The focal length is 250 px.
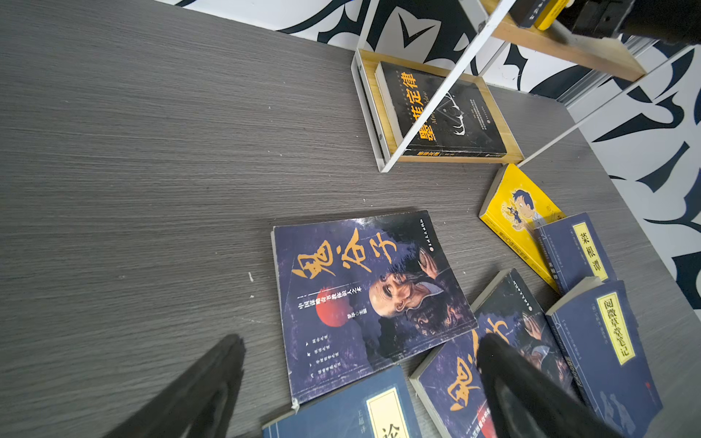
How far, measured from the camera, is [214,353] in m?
0.076

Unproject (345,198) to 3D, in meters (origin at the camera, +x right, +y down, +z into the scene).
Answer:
(-0.019, -0.013, 0.323)

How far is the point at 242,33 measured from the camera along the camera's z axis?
0.376 metres

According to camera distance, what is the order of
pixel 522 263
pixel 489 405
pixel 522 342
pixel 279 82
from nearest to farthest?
pixel 489 405, pixel 522 342, pixel 279 82, pixel 522 263

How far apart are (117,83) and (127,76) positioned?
1.4cm

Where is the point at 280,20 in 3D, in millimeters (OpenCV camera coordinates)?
(-138, -307, 425)

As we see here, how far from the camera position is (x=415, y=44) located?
0.518m

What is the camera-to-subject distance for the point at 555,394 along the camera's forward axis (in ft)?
0.213

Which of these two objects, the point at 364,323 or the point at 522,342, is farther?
the point at 522,342

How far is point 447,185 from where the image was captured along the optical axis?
0.402 metres

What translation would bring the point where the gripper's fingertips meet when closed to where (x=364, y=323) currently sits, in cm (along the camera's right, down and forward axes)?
(0.6, 5.9, 15.8)

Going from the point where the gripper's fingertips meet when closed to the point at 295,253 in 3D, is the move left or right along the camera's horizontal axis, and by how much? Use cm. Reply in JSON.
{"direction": "left", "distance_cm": 6.5}

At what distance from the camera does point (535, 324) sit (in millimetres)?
327

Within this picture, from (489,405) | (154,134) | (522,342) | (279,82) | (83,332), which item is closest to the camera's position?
(489,405)

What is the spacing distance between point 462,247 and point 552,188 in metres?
0.308

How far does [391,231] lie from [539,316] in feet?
0.762

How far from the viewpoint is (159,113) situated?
0.280 metres

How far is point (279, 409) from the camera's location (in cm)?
21.3

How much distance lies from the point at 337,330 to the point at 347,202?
14.5 centimetres

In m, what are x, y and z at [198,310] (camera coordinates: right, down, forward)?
(-0.145, 0.085, 0.220)

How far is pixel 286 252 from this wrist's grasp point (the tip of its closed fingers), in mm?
167

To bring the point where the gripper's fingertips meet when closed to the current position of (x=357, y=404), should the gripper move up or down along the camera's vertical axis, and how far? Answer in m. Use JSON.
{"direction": "down", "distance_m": 0.116}

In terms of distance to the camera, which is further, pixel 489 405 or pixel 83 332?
pixel 83 332

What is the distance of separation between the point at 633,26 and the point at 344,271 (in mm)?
315

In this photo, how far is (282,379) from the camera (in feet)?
0.729

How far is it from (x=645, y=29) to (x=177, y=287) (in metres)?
0.435

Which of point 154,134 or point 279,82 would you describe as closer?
point 154,134
